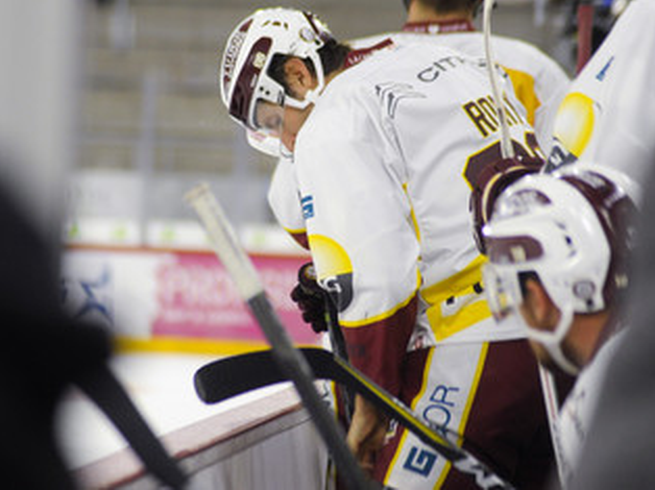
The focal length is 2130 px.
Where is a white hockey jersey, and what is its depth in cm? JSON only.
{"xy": [403, 199], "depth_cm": 494.8}
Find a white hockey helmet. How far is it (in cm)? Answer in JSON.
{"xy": [562, 245], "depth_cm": 372.5}
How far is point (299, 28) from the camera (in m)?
5.359
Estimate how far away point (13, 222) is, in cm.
273.0
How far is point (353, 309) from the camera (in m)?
4.876
